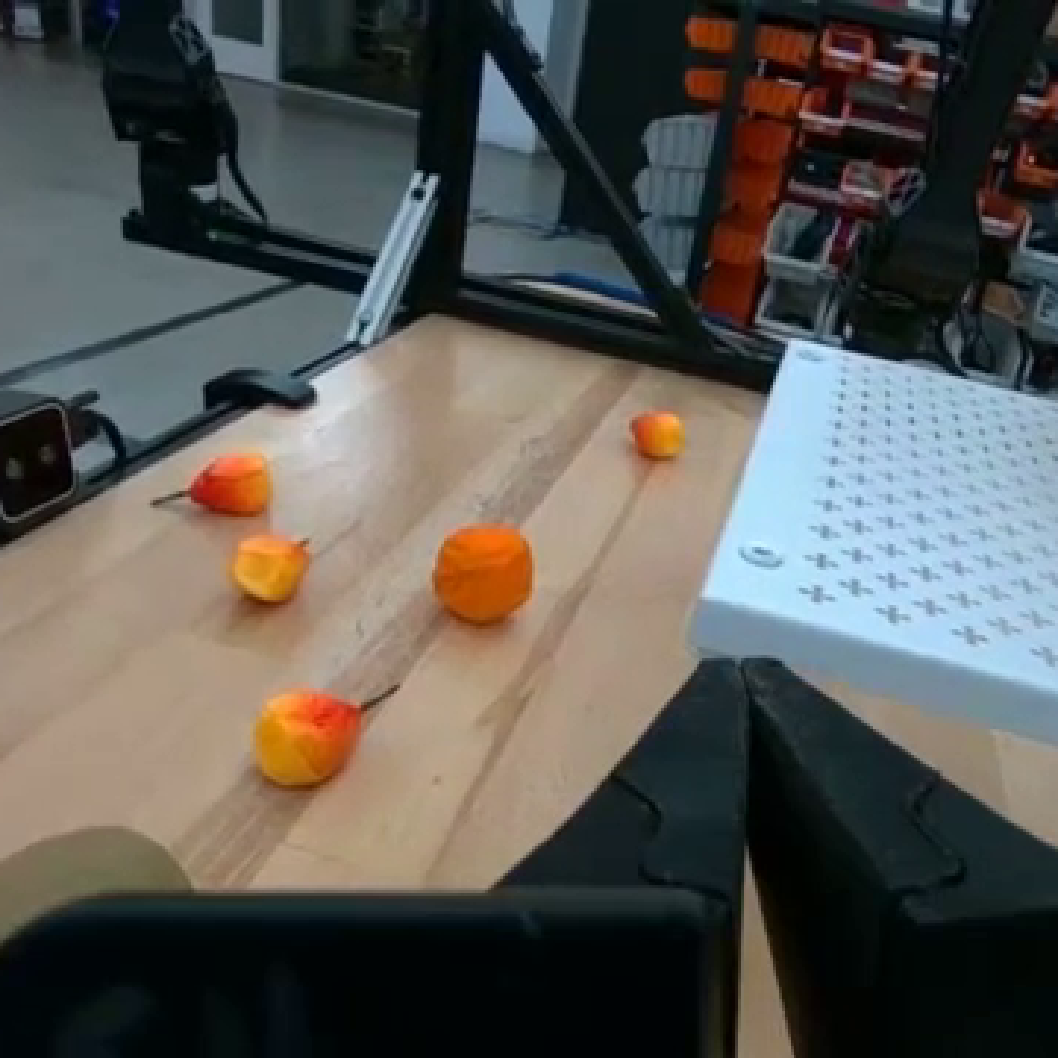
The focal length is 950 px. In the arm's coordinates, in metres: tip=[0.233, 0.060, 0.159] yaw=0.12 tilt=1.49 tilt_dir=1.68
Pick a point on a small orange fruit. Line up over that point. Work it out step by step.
Small orange fruit: at (483, 562)
Where the gripper would land: below the picture
Offset right in the picture ≈ -0.058 m
Offset up in the picture ≈ 0.258 m
Picture right, in the arm's axes = (cos(yaw), sin(yaw)) = (cos(0.12), sin(0.12)) = (0.993, 0.120)
Picture up, in the arm's axes = (-sin(yaw), cos(yaw)) = (-0.120, 0.993)
Move = offset right × picture right + offset up × picture up = -0.058 × (0.993, 0.120) + 0.258 × (-0.120, 0.993) = (-0.089, 0.249) m
Goal = tip + move = (0.233, 0.060) + (-0.089, 0.249) = (0.144, 0.309) m
Distance to move = √((-0.089)² + 0.249²) = 0.264 m
Lined up before moving (within 0.02 m)? 0.264 ≥ 0.02, so no
